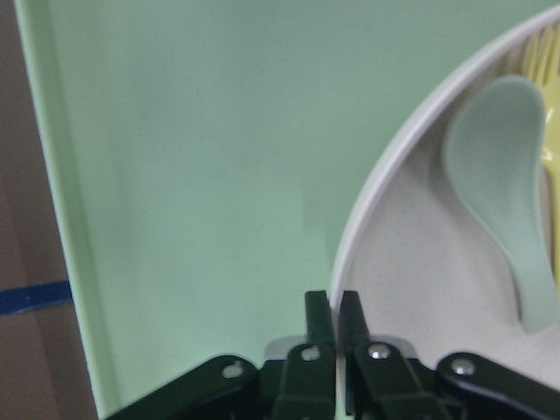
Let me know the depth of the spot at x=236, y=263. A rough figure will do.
19 centimetres

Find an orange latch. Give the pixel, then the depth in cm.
not found

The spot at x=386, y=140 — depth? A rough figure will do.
19 centimetres

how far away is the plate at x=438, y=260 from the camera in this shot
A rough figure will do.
18 centimetres

